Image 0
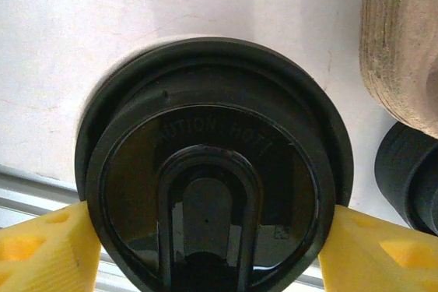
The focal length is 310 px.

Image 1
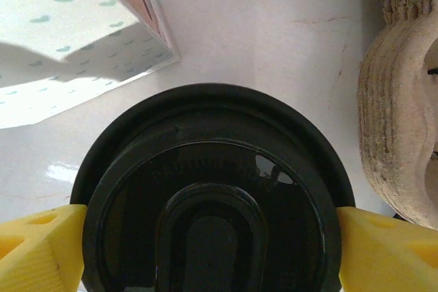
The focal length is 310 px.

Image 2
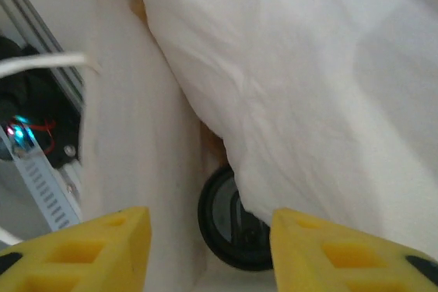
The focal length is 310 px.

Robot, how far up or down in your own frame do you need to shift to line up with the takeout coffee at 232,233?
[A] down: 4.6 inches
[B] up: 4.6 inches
A
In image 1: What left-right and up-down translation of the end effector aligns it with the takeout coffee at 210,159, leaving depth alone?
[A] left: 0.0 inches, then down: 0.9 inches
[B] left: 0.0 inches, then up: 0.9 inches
B
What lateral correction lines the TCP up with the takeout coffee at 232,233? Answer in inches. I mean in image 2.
Right: 0.7 inches
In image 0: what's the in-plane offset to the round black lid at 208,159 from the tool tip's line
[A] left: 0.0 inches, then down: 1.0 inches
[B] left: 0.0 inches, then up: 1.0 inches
B
